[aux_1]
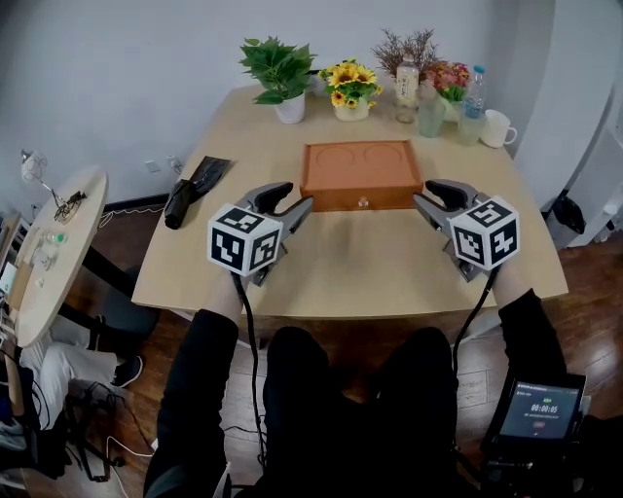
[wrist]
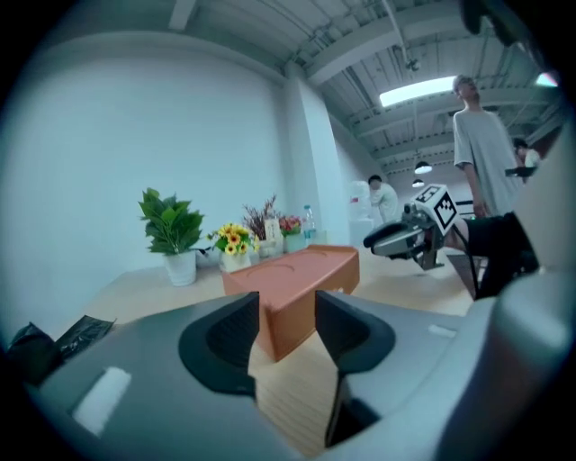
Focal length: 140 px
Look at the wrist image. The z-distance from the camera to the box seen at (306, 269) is 22.1 centimeters.
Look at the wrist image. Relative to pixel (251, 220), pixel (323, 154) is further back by 64.3 centimeters.
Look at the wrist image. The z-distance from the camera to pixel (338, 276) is 21.2 centimeters.
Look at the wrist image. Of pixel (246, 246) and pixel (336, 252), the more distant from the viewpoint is pixel (246, 246).
